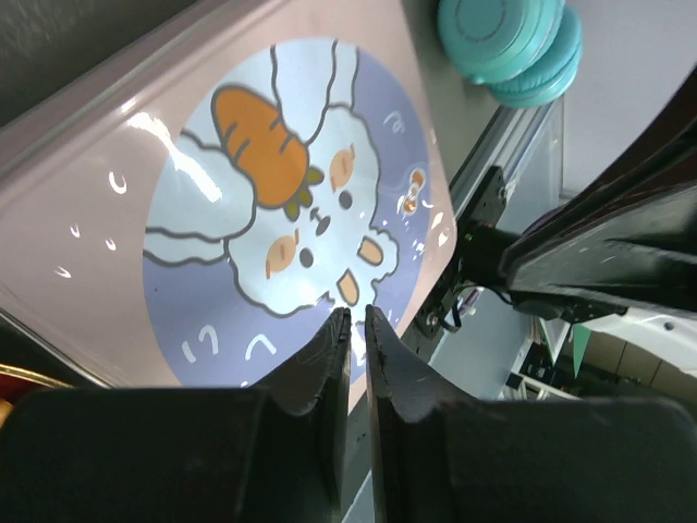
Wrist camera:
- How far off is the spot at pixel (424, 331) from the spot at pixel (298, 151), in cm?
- About 31.0 cm.
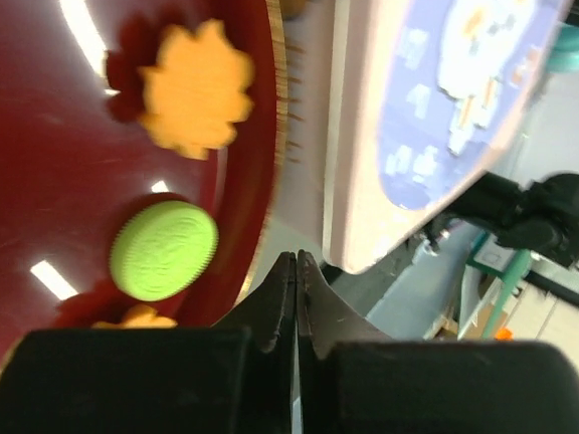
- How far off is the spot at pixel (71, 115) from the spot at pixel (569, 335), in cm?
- About 389.1 cm.
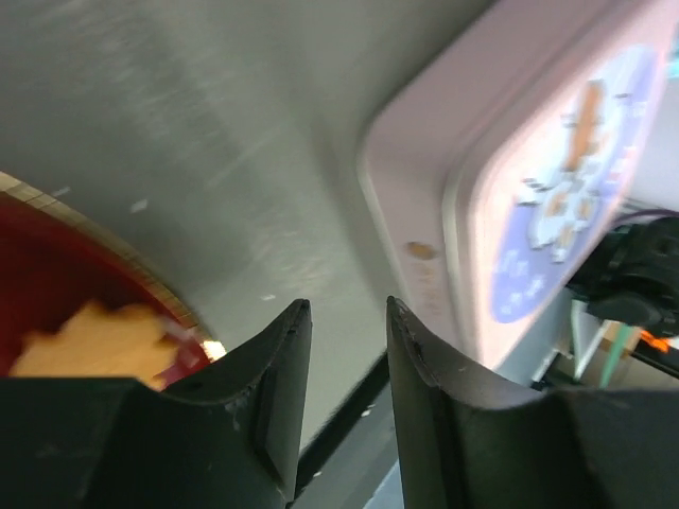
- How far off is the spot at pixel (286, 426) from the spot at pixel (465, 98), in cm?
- About 14.8 cm.
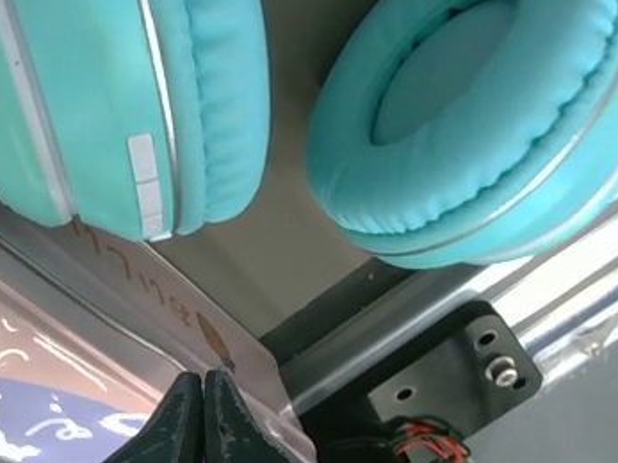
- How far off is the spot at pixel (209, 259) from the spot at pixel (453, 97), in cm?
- About 10.1 cm.
